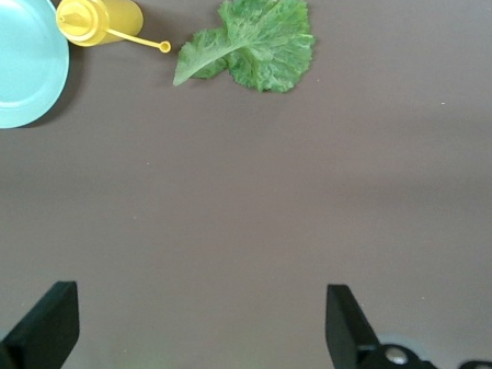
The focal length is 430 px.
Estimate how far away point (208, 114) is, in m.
0.540
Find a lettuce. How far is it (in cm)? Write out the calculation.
Location: (253, 42)
Edge pixels: (193, 37), (312, 46)
Size in the image = sqrt((312 - 193)**2 + (46 - 37)**2) = 119 px
Actual size ~ 14.0 cm
Depth = focal length * actual size / size in the image = 430 * 14.0 / 119 = 50.6 cm
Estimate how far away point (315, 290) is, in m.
0.606
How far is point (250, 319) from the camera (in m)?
0.625
